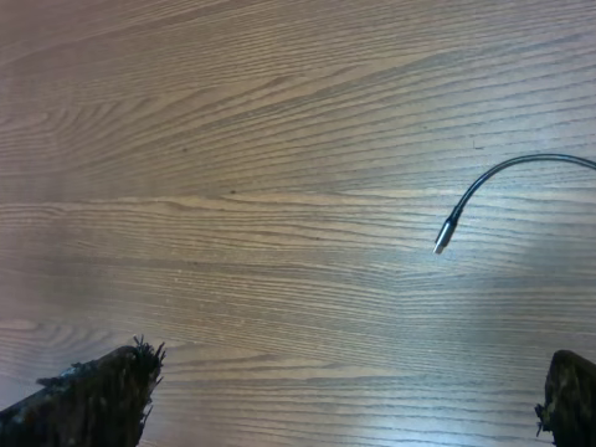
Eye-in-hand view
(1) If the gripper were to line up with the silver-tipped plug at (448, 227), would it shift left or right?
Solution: Right
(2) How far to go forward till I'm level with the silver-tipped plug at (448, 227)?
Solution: 24.2 centimetres
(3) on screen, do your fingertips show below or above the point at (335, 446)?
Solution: Above
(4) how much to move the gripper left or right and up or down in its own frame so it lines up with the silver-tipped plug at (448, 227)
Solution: 8.1 centimetres to the right, then 7.8 centimetres down
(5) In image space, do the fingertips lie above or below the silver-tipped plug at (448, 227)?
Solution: Below
